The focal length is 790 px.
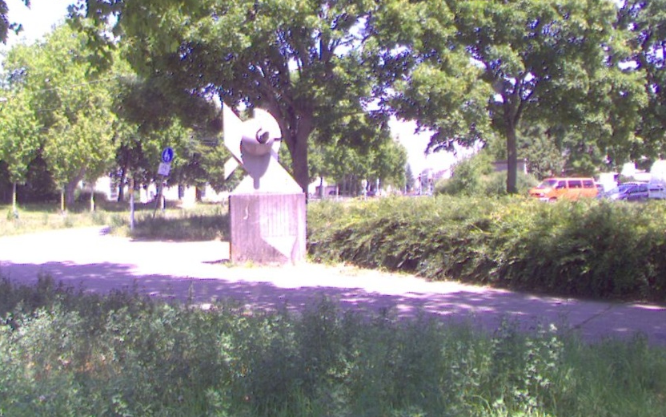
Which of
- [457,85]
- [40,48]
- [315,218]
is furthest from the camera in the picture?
[40,48]

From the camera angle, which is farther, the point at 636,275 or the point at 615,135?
the point at 615,135

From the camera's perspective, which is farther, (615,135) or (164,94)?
(615,135)

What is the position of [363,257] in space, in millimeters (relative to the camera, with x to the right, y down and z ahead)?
(539, 919, 15560)

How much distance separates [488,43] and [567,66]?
575 cm

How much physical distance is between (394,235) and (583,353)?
8122mm

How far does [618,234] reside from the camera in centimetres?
1112

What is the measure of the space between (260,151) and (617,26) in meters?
23.7

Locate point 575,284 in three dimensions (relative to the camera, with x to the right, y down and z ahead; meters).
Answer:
(3.26, 1.00, 11.49)

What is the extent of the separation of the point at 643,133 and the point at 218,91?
66.8 ft

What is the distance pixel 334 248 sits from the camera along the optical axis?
16153 mm

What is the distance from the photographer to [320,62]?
84.5ft

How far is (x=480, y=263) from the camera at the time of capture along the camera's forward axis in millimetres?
12626

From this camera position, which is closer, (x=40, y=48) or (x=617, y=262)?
(x=617, y=262)

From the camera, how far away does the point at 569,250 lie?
11361 millimetres

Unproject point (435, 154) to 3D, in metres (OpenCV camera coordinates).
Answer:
(4.04, -2.14, 33.35)

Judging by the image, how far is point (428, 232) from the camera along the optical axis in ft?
45.8

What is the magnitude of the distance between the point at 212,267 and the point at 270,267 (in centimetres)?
129

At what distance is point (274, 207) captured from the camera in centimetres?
1596

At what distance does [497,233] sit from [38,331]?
25.6 feet

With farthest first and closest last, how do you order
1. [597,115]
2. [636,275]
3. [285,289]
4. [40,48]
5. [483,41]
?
[40,48] → [483,41] → [597,115] → [285,289] → [636,275]

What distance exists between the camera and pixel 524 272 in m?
12.2

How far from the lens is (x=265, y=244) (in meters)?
15.8
